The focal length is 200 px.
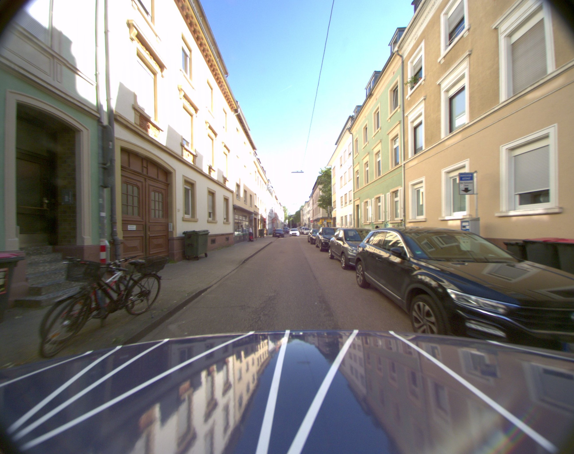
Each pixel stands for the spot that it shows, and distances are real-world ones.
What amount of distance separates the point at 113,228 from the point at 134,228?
1083mm

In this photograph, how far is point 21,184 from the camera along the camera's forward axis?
14.4ft

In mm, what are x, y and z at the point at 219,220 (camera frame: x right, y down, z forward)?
(-4824, -593, 14130)

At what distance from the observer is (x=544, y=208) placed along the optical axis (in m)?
5.35

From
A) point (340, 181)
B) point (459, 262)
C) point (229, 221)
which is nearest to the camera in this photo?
point (459, 262)

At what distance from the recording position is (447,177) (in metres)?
8.43

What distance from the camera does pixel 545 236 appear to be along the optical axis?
5134 mm

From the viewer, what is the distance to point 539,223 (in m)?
5.24

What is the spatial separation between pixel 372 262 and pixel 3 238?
22.3 feet

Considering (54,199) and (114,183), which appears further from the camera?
(114,183)

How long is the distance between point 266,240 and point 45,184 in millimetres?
21128

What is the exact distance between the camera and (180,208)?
9168mm

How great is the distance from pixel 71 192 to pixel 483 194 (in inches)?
467

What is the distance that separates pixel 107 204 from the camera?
17.9 feet

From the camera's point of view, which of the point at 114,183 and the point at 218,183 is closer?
the point at 114,183

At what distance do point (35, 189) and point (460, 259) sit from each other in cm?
924

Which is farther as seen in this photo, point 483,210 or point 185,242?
point 185,242

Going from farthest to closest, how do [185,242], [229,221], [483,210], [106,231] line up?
[229,221]
[185,242]
[483,210]
[106,231]

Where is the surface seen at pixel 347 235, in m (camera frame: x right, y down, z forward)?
(2.36, 0.23, 8.03)

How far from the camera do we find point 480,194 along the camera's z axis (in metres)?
6.83

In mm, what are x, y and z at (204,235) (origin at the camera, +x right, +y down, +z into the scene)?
(-3931, 298, 9477)

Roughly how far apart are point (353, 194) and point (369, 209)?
15.8ft

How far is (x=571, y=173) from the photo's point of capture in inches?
183
